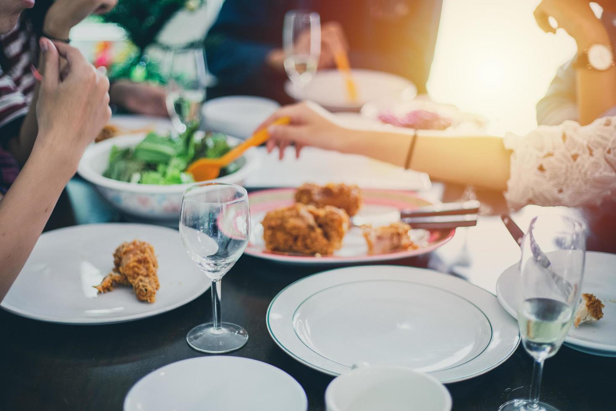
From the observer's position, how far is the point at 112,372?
2.47 feet

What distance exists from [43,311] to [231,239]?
1.08 feet

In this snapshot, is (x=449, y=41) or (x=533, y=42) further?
(x=449, y=41)

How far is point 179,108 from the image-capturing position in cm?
159

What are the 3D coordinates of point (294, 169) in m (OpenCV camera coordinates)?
(-0.04, -0.11, 1.65)

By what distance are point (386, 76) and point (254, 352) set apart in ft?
6.41

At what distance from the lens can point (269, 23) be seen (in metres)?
3.31

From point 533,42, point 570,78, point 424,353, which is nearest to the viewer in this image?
point 424,353

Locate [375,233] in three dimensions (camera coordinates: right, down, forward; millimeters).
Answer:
(139, 57, 1127)

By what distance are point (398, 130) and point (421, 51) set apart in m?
1.80

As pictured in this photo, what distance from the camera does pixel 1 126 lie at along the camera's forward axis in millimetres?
1373

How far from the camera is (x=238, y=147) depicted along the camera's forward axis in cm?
141

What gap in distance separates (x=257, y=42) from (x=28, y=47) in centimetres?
175

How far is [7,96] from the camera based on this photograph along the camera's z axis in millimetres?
1365

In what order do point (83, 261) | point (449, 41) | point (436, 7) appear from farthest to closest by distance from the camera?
1. point (449, 41)
2. point (436, 7)
3. point (83, 261)

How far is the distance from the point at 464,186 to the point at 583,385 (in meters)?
0.85

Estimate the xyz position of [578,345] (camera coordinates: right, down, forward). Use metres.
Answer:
(0.38, 0.20, 0.77)

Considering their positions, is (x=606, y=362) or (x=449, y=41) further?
(x=449, y=41)

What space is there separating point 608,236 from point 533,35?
469cm

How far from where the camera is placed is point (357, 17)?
3416mm

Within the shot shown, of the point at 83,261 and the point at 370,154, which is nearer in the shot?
the point at 83,261

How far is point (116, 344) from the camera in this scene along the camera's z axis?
814mm

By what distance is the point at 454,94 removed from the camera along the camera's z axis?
5703 mm
